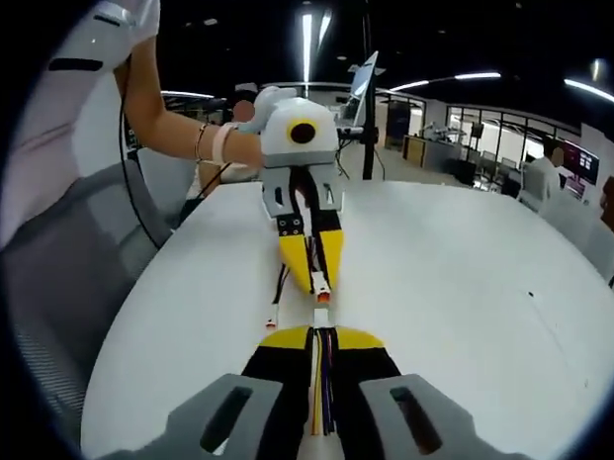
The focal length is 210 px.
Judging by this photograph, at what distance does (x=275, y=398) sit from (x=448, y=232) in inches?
15.50

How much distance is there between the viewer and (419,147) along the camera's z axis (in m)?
4.091

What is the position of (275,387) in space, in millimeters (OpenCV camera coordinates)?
(-11, 51, 53)

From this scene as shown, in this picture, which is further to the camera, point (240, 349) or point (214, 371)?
point (240, 349)

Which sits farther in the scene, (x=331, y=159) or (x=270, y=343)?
(x=331, y=159)

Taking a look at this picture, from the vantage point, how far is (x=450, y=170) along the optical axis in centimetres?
405.6

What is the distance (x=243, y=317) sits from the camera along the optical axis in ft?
0.629

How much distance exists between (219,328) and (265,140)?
0.189 m

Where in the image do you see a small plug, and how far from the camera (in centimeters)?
(274, 321), 18.7 centimeters

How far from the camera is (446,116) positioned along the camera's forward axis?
15.608 feet

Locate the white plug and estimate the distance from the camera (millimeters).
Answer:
(321, 317), 128 millimeters

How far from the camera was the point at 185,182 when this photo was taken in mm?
819

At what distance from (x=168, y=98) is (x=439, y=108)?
26.488ft

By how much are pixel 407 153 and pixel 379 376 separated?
5.537 meters

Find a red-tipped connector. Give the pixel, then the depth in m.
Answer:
[321,287], 0.158 m

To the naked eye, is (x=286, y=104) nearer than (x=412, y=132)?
Yes

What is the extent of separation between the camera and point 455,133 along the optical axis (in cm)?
379.8

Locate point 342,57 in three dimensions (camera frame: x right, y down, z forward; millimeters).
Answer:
(770, -4103, 3635)

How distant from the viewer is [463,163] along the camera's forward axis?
3475 mm

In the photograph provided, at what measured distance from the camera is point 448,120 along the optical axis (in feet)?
15.654
